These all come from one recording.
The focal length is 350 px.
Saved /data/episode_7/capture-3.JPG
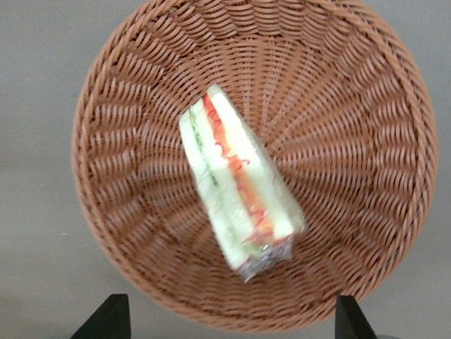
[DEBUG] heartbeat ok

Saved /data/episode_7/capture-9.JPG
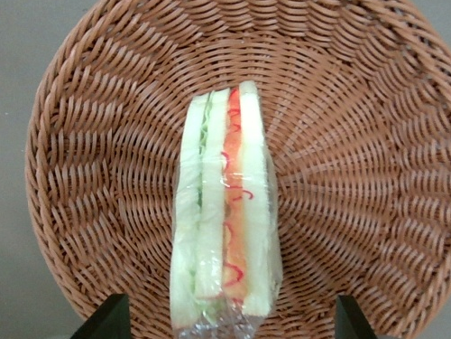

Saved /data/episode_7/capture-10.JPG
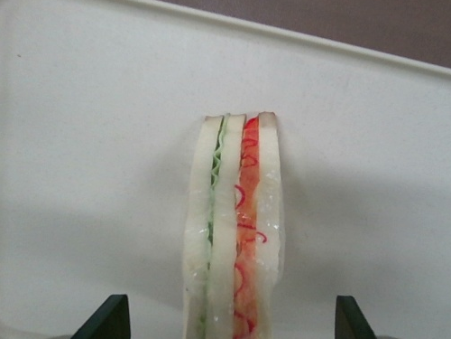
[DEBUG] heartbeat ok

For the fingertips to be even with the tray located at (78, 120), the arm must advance 0.08 m.
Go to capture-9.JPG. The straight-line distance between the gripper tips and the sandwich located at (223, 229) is 0.03 m.
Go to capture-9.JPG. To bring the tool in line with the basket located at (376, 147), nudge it right.
